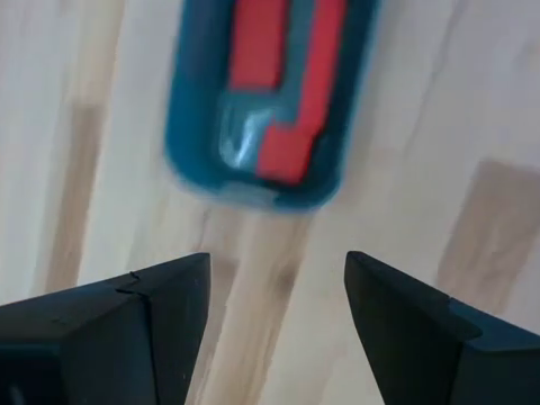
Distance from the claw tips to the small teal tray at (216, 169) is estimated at 0.147 m.
